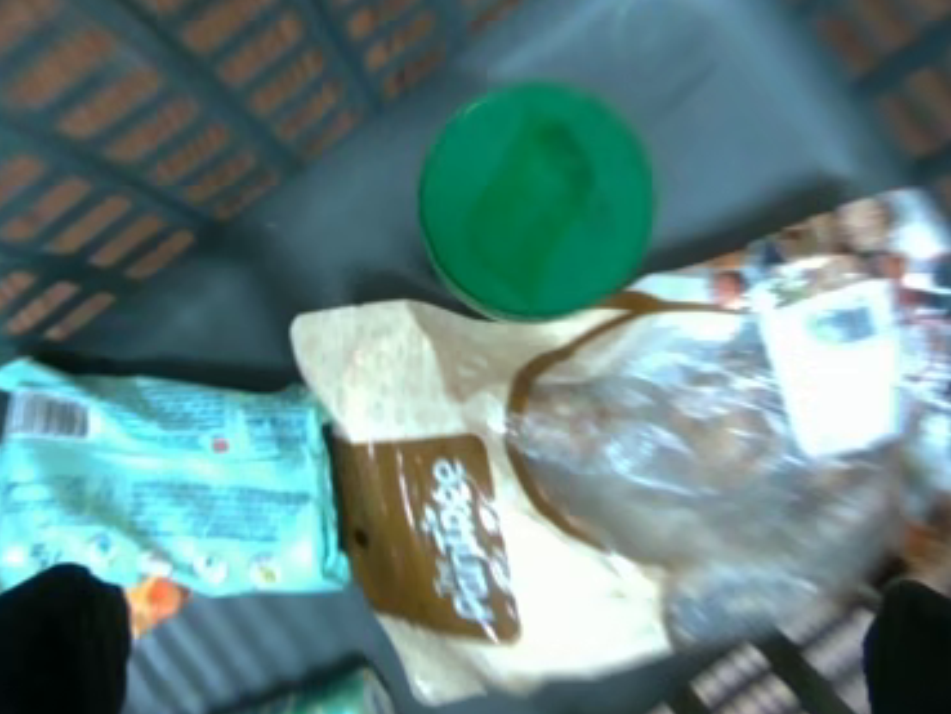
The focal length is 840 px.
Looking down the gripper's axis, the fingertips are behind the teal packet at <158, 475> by 15.6 centimetres.
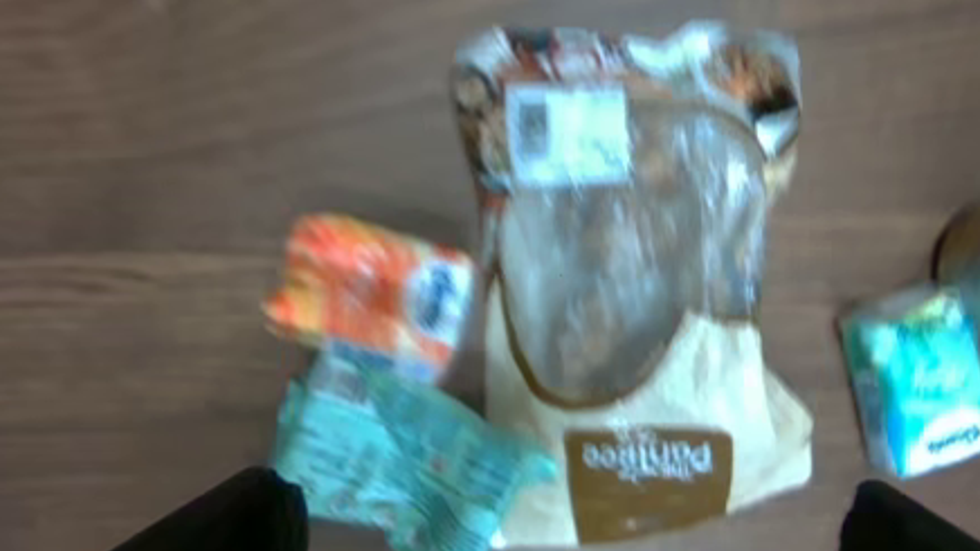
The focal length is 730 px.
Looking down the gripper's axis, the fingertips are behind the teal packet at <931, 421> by 18.6 centimetres.
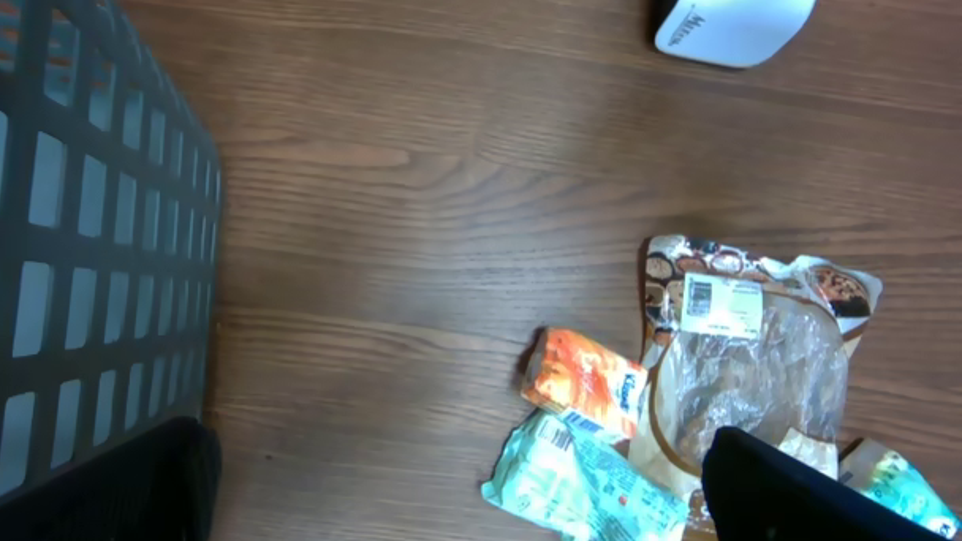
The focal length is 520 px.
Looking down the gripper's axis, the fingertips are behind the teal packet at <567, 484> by 16.8 centimetres.
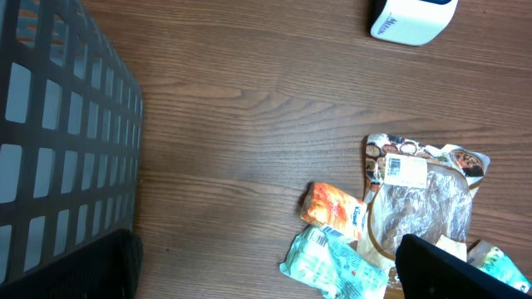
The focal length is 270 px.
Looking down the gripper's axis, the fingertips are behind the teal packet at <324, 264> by 16.8 centimetres.
